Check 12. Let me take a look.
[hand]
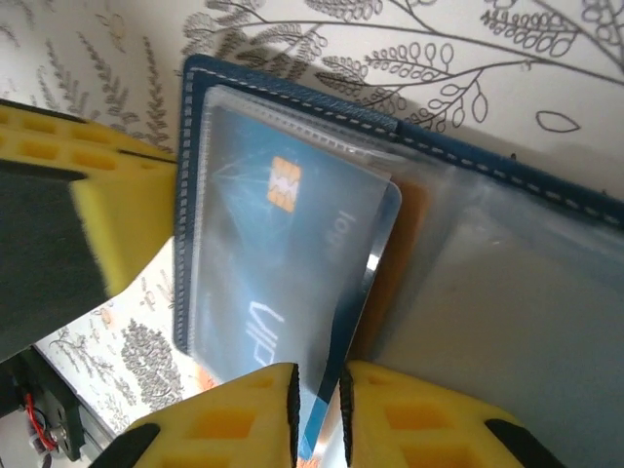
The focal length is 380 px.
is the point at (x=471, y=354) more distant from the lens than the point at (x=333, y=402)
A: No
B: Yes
A

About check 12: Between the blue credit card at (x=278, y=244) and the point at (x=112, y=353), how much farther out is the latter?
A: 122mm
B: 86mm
A

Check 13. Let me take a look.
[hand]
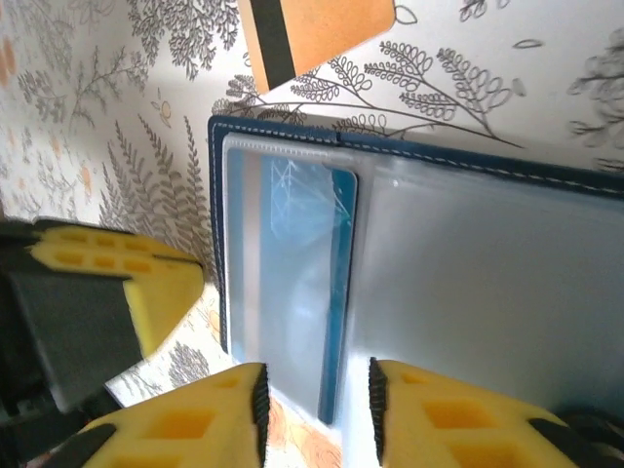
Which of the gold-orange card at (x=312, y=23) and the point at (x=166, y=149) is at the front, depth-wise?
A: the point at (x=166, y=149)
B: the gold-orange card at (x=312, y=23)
B

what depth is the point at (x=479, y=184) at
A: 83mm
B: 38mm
A

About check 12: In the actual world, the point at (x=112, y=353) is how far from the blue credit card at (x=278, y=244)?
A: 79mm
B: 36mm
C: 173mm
C

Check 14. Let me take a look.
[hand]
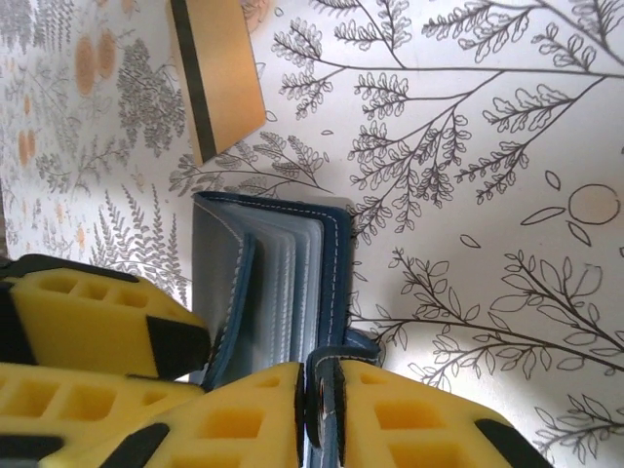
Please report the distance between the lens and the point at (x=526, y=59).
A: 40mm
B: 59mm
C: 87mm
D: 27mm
C

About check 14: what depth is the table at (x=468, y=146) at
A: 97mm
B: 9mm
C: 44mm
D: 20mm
A

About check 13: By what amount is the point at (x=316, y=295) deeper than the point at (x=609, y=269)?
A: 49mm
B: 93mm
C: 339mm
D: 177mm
A

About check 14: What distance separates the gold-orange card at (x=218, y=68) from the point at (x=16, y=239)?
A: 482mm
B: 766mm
A

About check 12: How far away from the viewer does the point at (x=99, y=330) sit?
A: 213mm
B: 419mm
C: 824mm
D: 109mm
A

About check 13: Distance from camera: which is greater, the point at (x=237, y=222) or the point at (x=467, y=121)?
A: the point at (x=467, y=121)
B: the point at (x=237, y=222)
B

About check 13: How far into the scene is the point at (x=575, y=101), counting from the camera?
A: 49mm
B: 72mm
B

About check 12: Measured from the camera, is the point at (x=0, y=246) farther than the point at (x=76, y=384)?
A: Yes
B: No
B

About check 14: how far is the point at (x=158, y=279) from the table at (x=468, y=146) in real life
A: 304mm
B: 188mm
B

